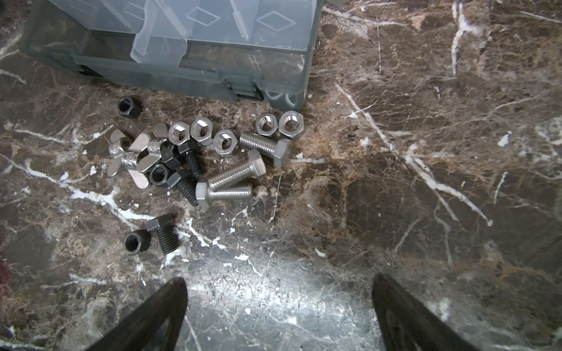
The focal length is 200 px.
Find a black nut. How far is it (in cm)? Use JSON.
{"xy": [129, 107], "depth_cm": 21.7}
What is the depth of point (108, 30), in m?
0.243
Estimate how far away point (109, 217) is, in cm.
21.6
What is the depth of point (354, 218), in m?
0.178
